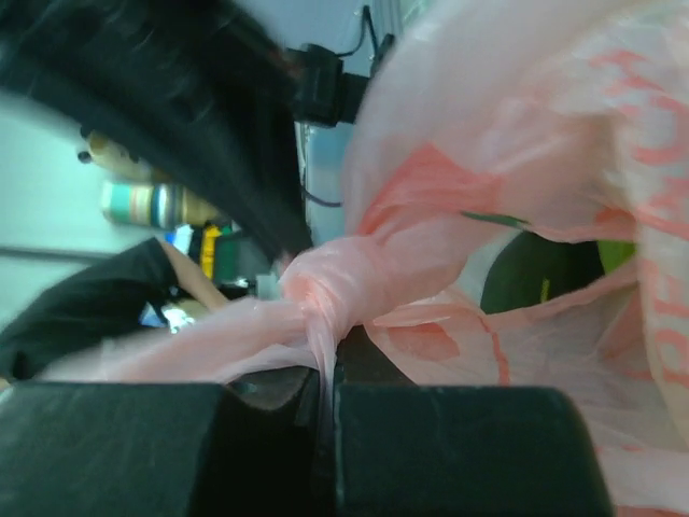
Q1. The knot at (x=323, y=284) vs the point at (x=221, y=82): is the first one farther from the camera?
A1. no

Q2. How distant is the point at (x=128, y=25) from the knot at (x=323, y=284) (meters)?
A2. Straight line: 0.092 meters.

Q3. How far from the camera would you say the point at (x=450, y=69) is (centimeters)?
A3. It's 14.8 centimeters away.

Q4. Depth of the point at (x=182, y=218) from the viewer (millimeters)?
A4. The depth is 2932 millimeters.

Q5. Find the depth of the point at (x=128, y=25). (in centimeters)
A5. Close to 11.8 centimeters.

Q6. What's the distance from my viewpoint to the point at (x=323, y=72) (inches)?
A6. The point at (x=323, y=72) sits about 19.7 inches away.

